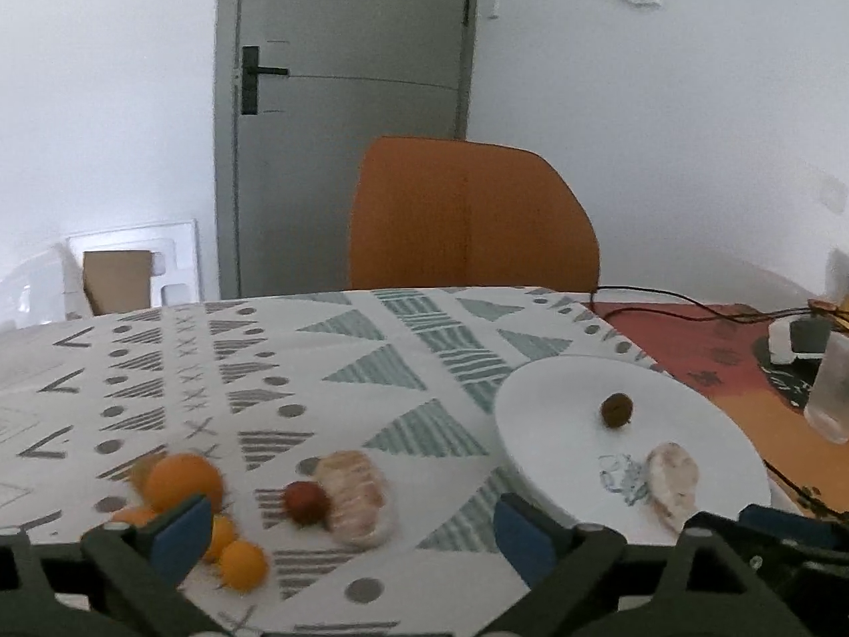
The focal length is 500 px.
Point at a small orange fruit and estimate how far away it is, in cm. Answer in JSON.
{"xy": [244, 565], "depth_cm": 21.7}
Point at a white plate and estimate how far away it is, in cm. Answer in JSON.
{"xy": [585, 471], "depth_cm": 30.0}
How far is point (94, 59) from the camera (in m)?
1.160
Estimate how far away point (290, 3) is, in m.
1.236
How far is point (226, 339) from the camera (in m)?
0.435
